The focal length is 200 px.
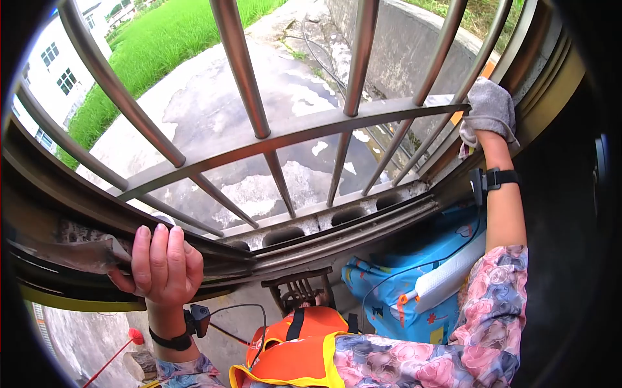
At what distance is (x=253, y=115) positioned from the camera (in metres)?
0.196

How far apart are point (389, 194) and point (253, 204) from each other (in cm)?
149.1

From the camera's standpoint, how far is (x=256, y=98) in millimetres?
181

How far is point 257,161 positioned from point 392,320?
1885mm

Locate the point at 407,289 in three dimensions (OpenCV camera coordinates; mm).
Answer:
(365, 375, 573)

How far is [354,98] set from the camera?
0.213m

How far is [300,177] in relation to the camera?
6.605ft

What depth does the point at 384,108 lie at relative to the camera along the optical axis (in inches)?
9.61

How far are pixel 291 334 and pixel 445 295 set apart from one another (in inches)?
22.03

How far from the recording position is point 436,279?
0.477m

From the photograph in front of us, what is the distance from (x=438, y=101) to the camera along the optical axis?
10.06 inches

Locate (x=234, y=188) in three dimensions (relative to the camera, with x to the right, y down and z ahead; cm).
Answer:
(-73.0, 4.1, 196.6)

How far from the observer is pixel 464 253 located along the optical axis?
0.518 m

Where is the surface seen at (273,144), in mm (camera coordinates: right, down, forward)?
(-39, -50, 237)

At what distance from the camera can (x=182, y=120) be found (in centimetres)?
242.9
